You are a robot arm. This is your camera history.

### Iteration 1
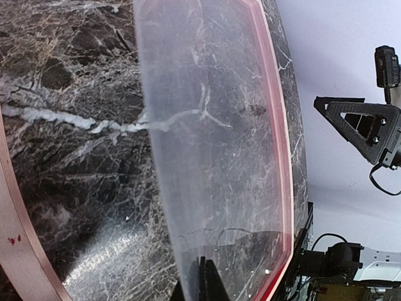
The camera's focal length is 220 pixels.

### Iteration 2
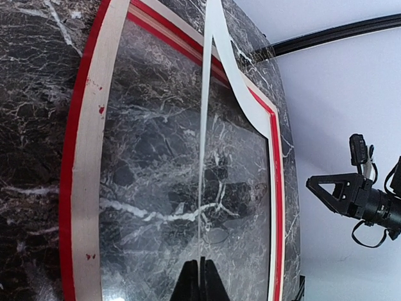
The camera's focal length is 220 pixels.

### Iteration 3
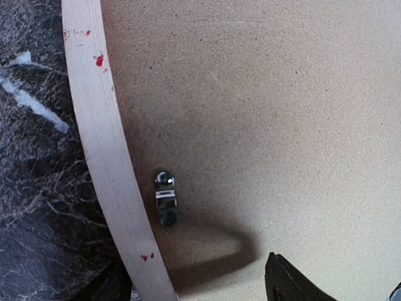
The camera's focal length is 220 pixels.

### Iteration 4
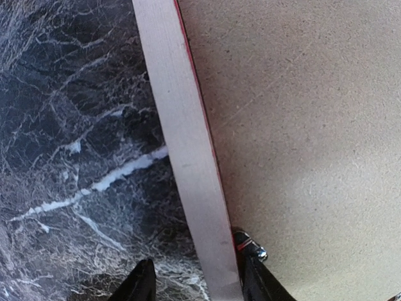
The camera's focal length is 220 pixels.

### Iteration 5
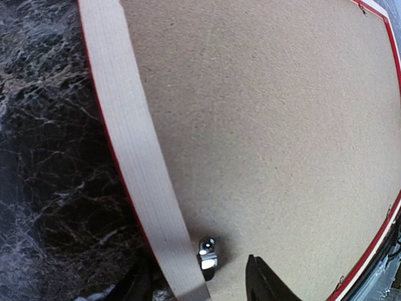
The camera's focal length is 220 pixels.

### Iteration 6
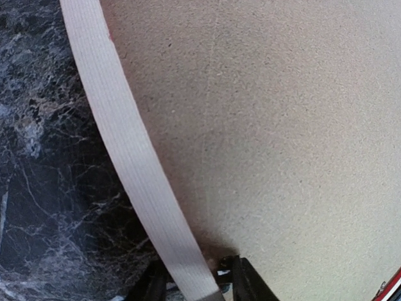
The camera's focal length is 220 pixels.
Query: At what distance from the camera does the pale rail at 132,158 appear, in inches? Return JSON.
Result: {"estimate_in": 2.8}
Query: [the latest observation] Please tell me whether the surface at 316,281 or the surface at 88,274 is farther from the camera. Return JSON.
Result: {"estimate": "surface at 316,281"}
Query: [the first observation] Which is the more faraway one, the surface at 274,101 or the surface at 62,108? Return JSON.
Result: {"estimate": "surface at 274,101"}
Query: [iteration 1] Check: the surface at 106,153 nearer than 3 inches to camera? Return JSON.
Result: {"estimate": false}
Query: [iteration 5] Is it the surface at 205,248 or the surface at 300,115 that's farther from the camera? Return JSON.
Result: {"estimate": "surface at 300,115"}
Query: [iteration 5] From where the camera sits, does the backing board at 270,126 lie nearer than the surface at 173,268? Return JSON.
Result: {"estimate": false}
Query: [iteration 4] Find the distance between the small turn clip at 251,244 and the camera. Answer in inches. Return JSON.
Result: {"estimate_in": 3.7}
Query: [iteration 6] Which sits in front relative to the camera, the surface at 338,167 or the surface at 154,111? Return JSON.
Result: {"estimate": "surface at 154,111"}
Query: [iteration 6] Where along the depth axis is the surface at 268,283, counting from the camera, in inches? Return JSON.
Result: {"estimate_in": 4.2}
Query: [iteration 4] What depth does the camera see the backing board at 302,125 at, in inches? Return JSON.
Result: {"estimate_in": 3.3}
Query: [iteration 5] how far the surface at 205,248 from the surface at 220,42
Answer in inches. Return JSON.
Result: {"estimate_in": 4.0}
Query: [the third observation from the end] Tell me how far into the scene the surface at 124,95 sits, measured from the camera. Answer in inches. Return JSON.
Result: {"estimate_in": 3.8}
